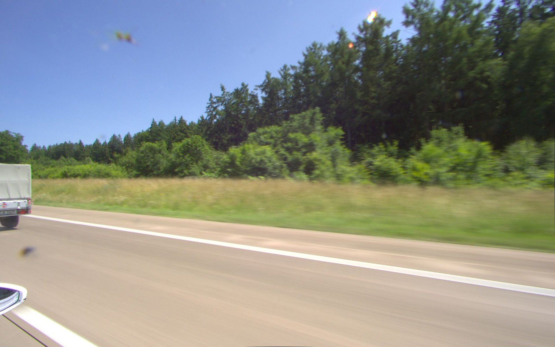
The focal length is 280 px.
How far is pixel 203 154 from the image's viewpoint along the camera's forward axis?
1906 inches

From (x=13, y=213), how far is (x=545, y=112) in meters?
48.1

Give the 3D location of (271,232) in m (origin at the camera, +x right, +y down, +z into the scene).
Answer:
(-0.20, 1.52, 8.33)

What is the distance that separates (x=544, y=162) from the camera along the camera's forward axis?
2591 centimetres

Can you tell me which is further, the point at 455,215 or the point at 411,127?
the point at 411,127

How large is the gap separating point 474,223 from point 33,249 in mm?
11755

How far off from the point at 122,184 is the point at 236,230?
1712cm

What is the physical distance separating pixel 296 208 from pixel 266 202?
1.83m

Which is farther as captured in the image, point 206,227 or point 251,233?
point 206,227

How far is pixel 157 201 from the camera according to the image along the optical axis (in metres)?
17.1

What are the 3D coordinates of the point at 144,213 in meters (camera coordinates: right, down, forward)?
(-6.33, 1.58, 13.46)

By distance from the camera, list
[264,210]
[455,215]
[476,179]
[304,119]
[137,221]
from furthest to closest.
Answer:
1. [304,119]
2. [476,179]
3. [264,210]
4. [137,221]
5. [455,215]

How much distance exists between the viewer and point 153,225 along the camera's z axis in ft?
31.7

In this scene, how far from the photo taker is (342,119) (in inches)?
2186

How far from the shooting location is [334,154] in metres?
32.7

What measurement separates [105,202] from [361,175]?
2093cm

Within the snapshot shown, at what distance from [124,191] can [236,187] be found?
1022cm

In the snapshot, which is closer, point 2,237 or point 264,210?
point 2,237

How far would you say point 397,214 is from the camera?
10182mm

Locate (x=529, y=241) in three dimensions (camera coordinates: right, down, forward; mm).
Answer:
(5964, 1436, 6710)

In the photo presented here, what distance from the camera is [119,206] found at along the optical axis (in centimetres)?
1649

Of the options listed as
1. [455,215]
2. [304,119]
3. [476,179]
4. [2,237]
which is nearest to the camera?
[2,237]

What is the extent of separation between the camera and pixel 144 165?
65446 mm
